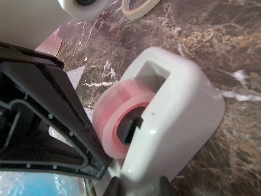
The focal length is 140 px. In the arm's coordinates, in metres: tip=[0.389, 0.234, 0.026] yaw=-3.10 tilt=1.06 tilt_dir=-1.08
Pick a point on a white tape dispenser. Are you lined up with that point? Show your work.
White tape dispenser: pixel (174, 117)
Where the gripper would land if lowered vertically: (139, 184)
Offset right in the picture ≈ 0.038 m
Offset up in the picture ≈ 0.030 m
Picture right, in the arm's axes = (cos(yaw), sin(yaw)) = (cos(-3.10), sin(-3.10)) = (-0.999, -0.042)
Picture up, in the arm's axes = (-sin(yaw), cos(yaw)) = (0.042, -0.999)
Move = offset right × picture right + offset up × picture up = 0.038 × (-0.999, -0.042) + 0.030 × (0.042, -0.999) = (-0.037, -0.032) m
Target = tip + move = (0.389, 0.234) + (-0.037, -0.032) = (0.352, 0.202) m
Distance to move = √((-0.037)² + (-0.032)²) = 0.049 m
Lined up (within 0.02 m)? 0.049 ≥ 0.02, so no
